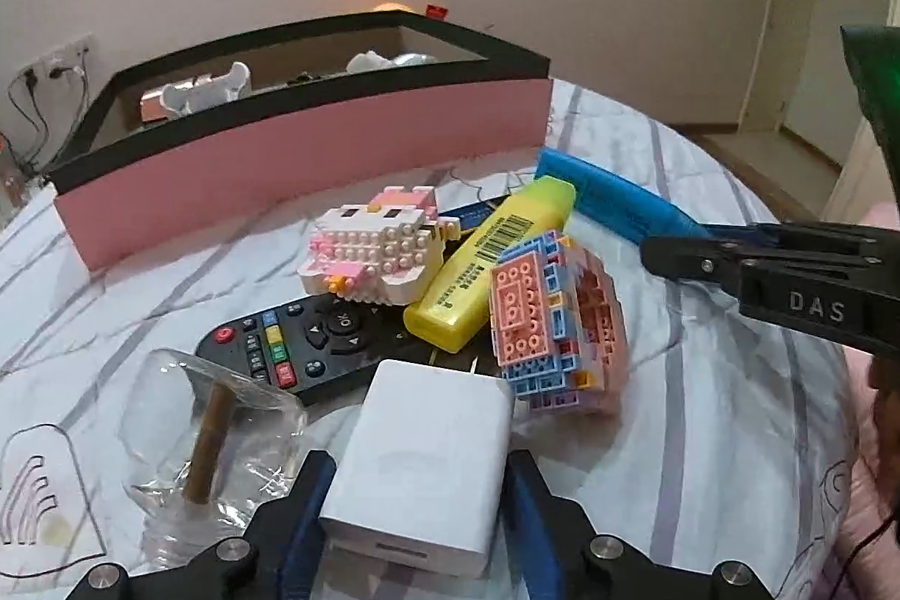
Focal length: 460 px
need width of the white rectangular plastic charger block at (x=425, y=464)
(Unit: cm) Approximately 3.7 cm.
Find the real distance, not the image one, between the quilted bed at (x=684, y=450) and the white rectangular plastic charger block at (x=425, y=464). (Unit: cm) Best guess: 8.5 cm.
